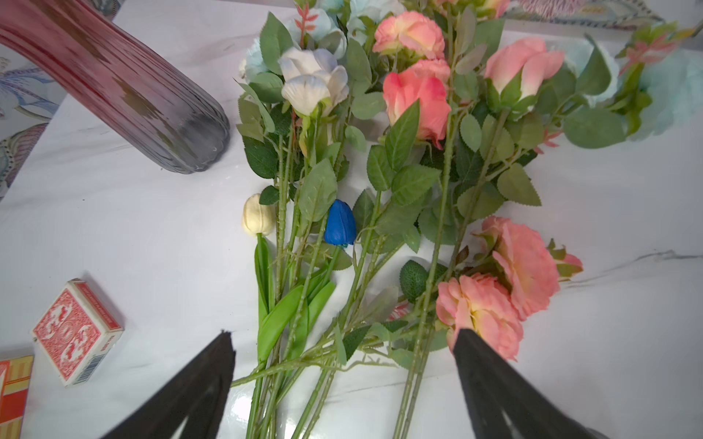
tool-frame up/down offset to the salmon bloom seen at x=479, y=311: Down 5.5 cm
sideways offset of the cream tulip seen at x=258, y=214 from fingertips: Left 9.3 cm
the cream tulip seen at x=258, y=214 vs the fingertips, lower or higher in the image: Higher
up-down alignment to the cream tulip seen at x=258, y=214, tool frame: Down 3.2 cm
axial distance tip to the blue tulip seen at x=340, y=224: 14.9 cm
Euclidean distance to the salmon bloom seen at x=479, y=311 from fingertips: 13.3 cm
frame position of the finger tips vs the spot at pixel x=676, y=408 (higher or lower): Higher
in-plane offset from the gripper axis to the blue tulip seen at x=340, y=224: Left 0.5 cm, down 3.2 cm
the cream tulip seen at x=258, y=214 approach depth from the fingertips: 16.9 cm
